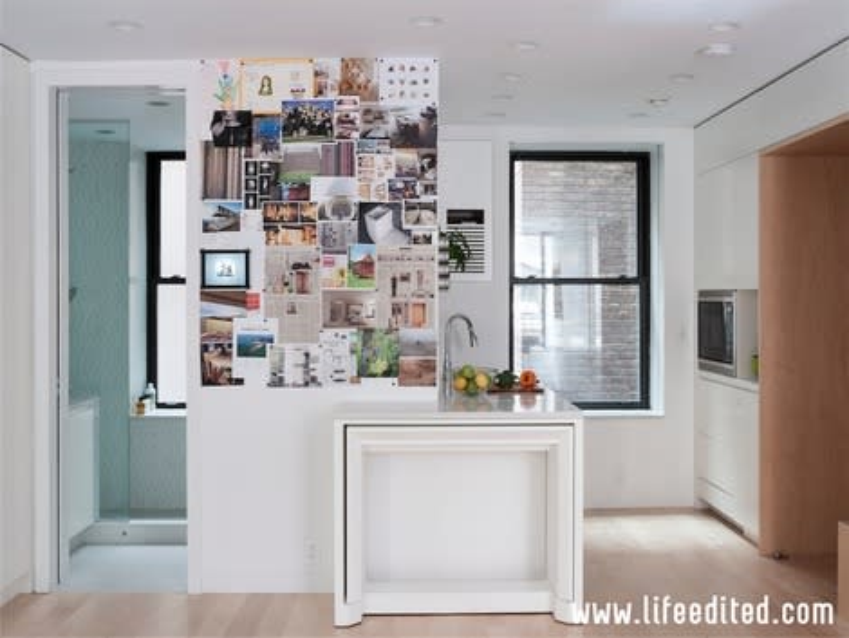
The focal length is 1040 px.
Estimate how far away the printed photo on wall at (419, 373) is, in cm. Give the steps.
Endpoints: (398, 371), (436, 371)
Actual size ≈ 17.1 cm
Size in pixels = 436 − 398 = 38 px
Distance from the camera = focal length × actual size / size in pixels = 1040 × 17.1 / 38 = 468.0 cm
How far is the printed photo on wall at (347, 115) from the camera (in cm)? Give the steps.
Endpoints: (347, 95), (347, 139)
Actual size ≈ 19.4 cm
Size in pixels = 139 − 95 = 44 px
Distance from the camera = focal length × actual size / size in pixels = 1040 × 19.4 / 44 = 458.5 cm
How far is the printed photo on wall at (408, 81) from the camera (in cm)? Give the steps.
Endpoints: (377, 81), (439, 81)
Actual size ≈ 27.8 cm
Size in pixels = 439 − 377 = 62 px
Distance from the camera = focal length × actual size / size in pixels = 1040 × 27.8 / 62 = 466.3 cm
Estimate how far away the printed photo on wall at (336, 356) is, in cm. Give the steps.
Endpoints: (338, 328), (338, 383)
Actual size ≈ 24.6 cm
Size in pixels = 383 − 328 = 55 px
Distance from the camera = focal length × actual size / size in pixels = 1040 × 24.6 / 55 = 465.2 cm
